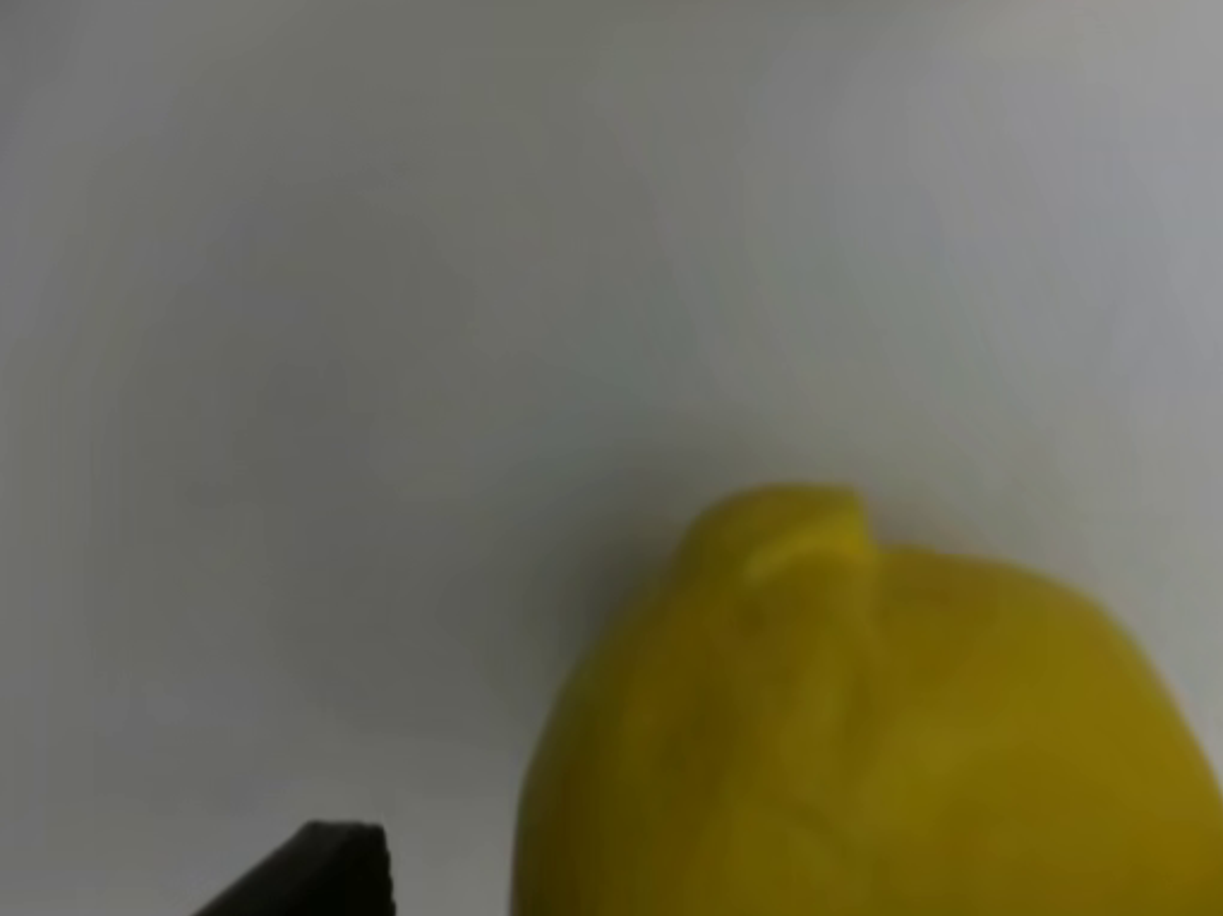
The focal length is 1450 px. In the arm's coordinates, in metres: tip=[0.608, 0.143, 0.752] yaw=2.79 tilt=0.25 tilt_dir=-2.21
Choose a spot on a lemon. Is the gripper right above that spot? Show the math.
Lemon: pixel (888, 821)
Spot straight below the gripper: (820, 868)
Offset right in the picture ≈ 0.002 m
Offset up in the picture ≈ 0.016 m
Picture right, in the arm's axes = (cos(yaw), sin(yaw)) = (cos(2.79), sin(2.79)) = (-0.939, 0.344)
Picture up, in the arm's axes = (-sin(yaw), cos(yaw)) = (-0.344, -0.939)
Move = offset right * picture right + offset up * picture up = 0.002 * (-0.939, 0.344) + 0.016 * (-0.344, -0.939) = (-0.007, -0.014) m
New position = tip + move = (0.608, 0.143) + (-0.007, -0.014) = (0.601, 0.129) m
Length of the move = sqrt((-0.007)^2 + (-0.014)^2) = 0.016 m
Lined up (within 0.02 m)? 0.016 < 0.02, so yes
